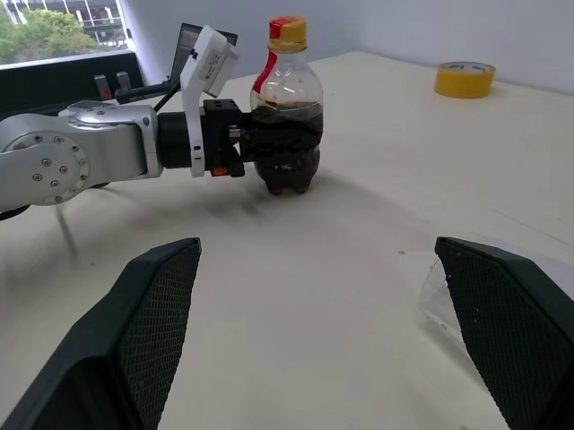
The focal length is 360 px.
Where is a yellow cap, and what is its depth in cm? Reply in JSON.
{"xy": [288, 30], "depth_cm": 29.0}
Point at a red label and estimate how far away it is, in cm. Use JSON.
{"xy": [272, 60], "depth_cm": 31.0}
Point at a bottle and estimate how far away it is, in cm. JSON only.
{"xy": [288, 90], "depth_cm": 30.6}
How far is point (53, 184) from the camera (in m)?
0.260
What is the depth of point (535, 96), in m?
0.562
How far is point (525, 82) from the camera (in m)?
0.599
